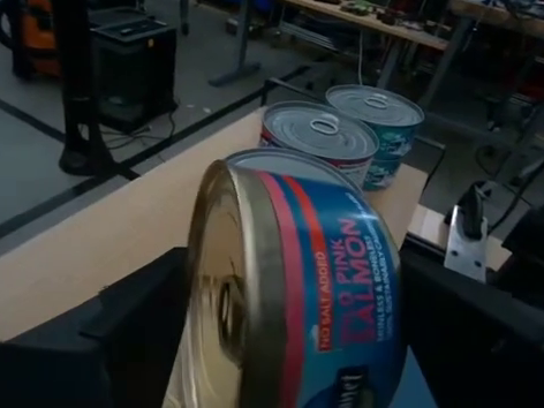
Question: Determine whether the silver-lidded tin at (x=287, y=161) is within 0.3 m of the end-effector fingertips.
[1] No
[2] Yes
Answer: 2

